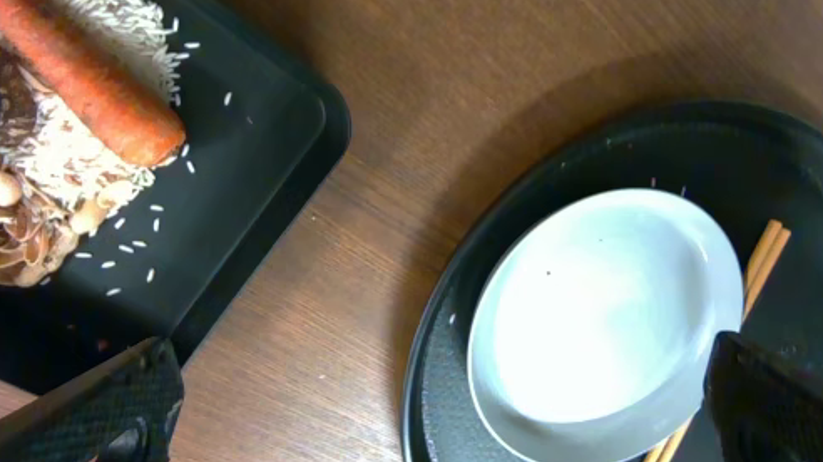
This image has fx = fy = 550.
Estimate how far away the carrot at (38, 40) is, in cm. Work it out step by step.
Real size ≈ 2.2 cm
Edge pixels: (24, 55), (63, 16)
Size in the image = sqrt((63 - 24)^2 + (55 - 16)^2) = 55 px
Depth = focal length * real size / size in the image = 550 * 2.2 / 55 = 22.0 cm
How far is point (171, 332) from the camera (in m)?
0.28
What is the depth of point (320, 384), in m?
0.31
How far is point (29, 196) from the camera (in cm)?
24.1
